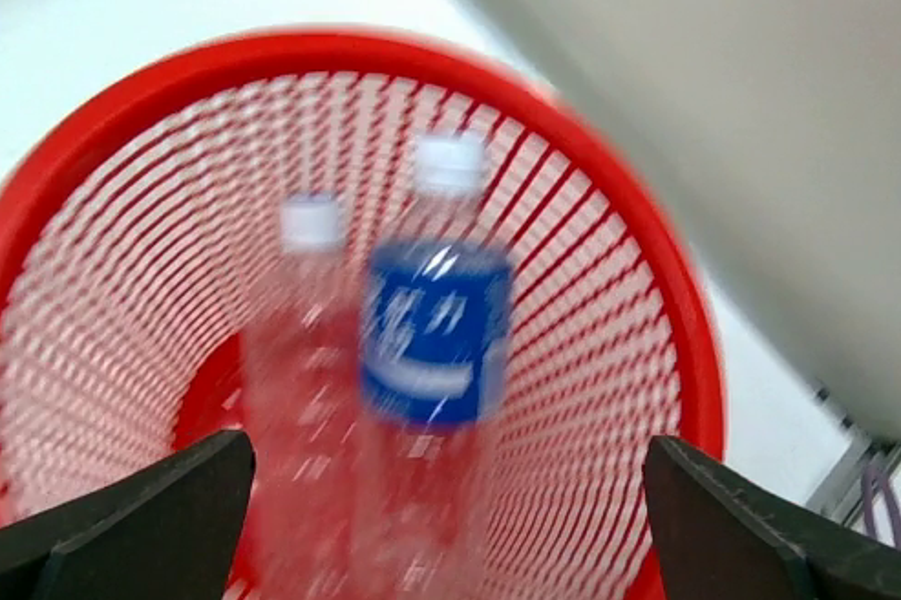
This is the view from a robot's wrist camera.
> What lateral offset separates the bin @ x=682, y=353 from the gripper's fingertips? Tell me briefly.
Maybe 8.9 cm right.
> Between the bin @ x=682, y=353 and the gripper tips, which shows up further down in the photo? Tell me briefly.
In the photo, the gripper tips appear further down.
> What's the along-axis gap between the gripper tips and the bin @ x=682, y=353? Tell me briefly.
Looks like 10.5 cm.
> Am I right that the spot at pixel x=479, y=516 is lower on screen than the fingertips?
Yes.
